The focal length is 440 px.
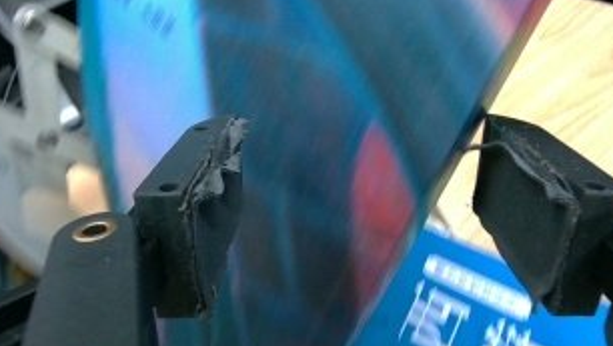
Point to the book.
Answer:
(325, 69)

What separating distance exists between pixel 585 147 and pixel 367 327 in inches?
7.59

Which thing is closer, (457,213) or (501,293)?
(501,293)

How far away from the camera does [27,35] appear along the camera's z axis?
0.20 metres

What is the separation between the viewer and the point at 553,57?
1.090 feet

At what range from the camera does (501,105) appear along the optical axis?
31.0 centimetres

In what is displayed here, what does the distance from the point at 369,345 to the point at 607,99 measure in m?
0.25

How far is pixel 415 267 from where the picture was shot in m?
0.21

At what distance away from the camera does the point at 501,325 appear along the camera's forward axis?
0.18m

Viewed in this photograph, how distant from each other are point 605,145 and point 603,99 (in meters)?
0.05

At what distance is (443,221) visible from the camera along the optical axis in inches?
10.15

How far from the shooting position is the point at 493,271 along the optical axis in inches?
7.76

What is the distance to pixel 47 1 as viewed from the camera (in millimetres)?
1595

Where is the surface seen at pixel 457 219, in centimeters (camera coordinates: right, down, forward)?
(9.1, 2.8, 25.7)

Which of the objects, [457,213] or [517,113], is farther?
[517,113]

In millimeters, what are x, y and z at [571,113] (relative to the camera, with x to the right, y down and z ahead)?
(186, -42, 292)

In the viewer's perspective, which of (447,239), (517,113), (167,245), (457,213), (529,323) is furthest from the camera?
(517,113)

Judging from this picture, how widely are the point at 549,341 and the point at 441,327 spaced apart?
43 mm
